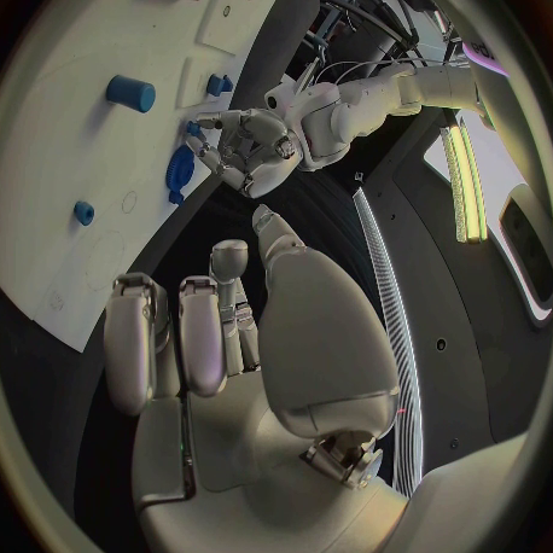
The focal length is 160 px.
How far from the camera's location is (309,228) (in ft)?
4.231

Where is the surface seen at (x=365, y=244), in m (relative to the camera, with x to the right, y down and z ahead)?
(1.255, -0.358, 2.088)

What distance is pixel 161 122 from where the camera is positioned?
12.2 cm

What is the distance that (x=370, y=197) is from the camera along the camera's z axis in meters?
2.362

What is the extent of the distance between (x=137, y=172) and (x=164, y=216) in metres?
0.118

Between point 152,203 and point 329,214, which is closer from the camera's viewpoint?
point 152,203

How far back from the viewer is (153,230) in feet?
0.714

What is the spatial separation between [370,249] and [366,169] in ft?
4.390

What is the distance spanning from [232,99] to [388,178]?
2.853 metres

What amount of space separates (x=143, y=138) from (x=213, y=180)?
1.155 feet

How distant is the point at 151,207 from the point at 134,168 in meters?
0.075

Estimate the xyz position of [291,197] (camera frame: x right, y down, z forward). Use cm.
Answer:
(13.1, -53.8, 131.7)

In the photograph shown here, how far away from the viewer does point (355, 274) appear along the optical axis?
1.502 meters

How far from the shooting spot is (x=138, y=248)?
0.190 meters

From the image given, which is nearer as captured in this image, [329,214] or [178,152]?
[178,152]

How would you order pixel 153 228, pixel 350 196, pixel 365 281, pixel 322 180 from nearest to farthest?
pixel 153 228 → pixel 365 281 → pixel 322 180 → pixel 350 196

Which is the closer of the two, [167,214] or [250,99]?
[167,214]

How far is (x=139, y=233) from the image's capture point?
0.180 metres

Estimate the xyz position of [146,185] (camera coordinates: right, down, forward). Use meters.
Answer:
(-0.164, -0.093, 0.153)

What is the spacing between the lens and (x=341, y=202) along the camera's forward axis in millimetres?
2131

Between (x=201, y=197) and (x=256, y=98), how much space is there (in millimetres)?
297

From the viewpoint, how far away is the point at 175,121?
0.472 ft

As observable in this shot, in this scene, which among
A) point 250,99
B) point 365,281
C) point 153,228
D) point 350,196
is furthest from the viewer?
point 350,196
